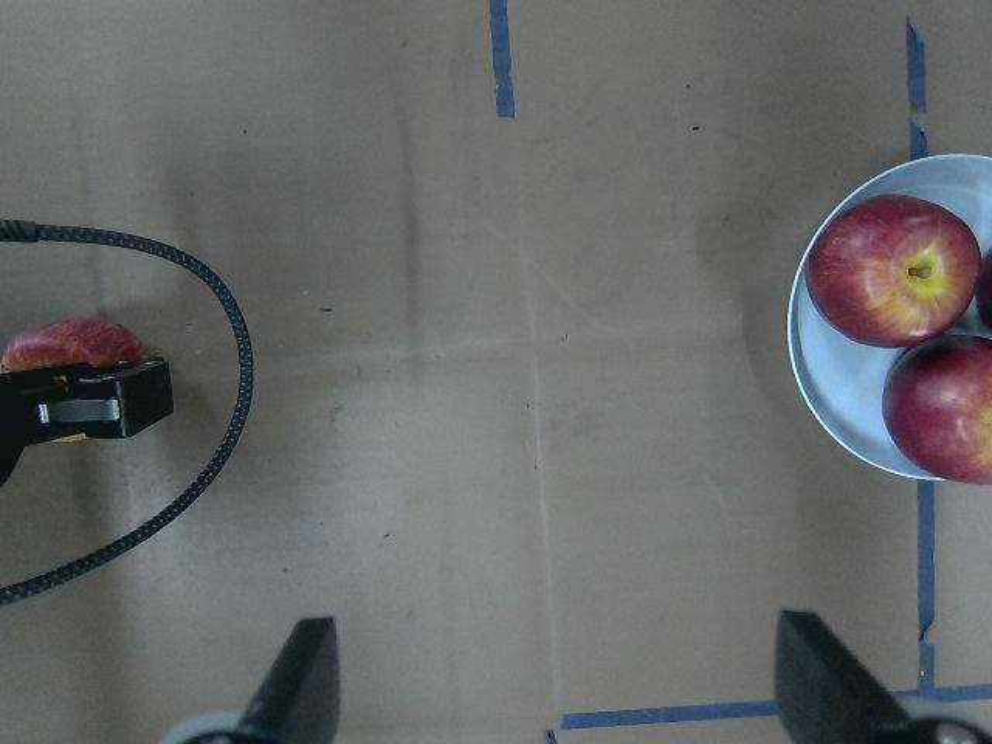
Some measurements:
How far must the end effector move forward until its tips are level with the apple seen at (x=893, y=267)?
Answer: 20.1 cm from the fingertips.
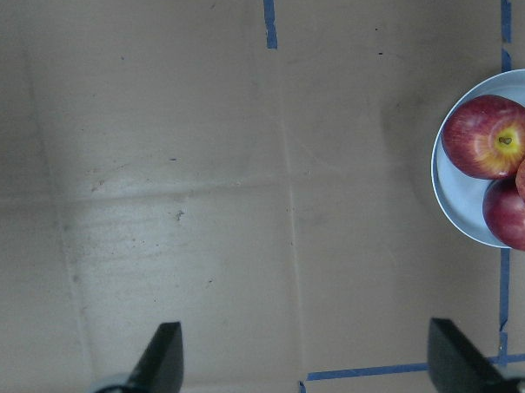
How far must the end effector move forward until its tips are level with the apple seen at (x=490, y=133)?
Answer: 20.1 cm from the fingertips.
